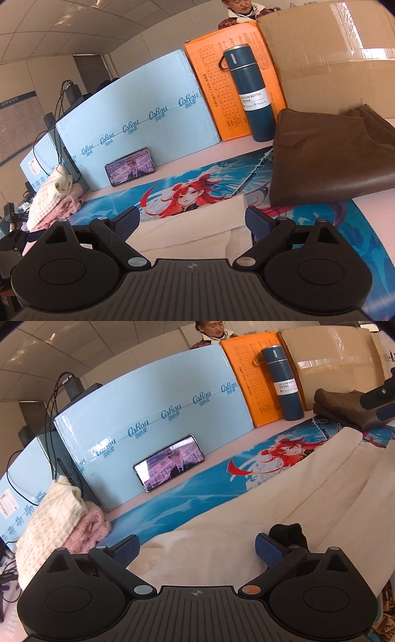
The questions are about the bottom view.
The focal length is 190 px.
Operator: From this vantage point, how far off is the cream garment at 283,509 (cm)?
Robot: 18.4cm
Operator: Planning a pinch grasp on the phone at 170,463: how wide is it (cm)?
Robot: 7.2cm
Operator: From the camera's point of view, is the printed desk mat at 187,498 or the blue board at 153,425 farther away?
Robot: the blue board
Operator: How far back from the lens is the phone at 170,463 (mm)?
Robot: 410mm
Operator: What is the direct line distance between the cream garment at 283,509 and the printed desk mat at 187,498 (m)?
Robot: 0.161m
